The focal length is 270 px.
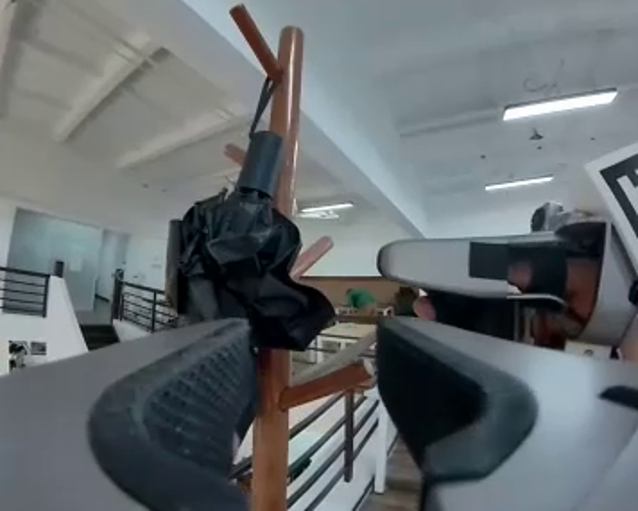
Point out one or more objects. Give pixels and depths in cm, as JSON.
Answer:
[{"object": "umbrella", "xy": [248, 262], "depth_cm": 17.8}, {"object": "rack", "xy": [284, 146], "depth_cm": 22.5}]

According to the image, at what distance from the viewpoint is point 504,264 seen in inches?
5.31

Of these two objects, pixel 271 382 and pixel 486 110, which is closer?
pixel 271 382

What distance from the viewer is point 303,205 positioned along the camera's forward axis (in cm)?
592.3

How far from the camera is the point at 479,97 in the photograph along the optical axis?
9.026 feet

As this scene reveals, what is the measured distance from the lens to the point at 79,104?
9.962ft

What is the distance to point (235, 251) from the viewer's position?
0.174 m

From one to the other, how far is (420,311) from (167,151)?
5.590 meters

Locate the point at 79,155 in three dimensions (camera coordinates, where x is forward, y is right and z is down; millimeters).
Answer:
(4422, -5216, -1883)

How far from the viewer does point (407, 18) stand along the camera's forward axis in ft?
5.873

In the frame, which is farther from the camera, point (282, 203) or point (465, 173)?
point (465, 173)

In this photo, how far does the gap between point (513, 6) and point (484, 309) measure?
3.014 meters

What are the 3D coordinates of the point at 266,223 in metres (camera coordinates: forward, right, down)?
(0.192, -0.038, -0.022)

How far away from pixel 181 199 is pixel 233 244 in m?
7.675

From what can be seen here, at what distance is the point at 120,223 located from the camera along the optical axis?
5.778 metres

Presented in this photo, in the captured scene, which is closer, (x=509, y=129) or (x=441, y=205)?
(x=509, y=129)

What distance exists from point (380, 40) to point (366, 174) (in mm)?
1401

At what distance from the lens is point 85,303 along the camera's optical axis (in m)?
5.528
